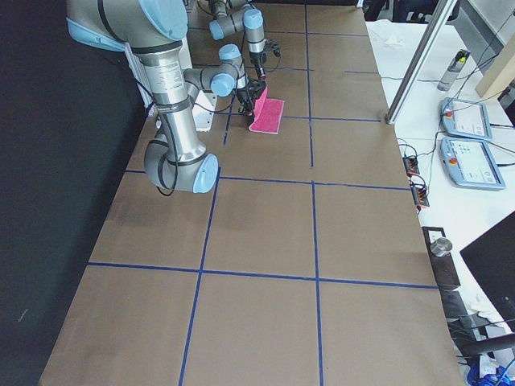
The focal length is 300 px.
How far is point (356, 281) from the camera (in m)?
1.007
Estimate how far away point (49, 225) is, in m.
0.948
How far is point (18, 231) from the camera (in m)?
0.820
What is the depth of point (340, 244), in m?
1.085
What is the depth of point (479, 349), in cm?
94.3
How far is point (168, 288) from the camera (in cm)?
99.4
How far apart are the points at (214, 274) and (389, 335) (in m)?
0.585
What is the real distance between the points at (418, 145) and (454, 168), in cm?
20.7
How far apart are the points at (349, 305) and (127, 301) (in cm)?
72.2
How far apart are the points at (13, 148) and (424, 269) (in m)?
1.300
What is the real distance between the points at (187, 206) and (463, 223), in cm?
114.7
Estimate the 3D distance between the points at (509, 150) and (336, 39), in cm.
114.8
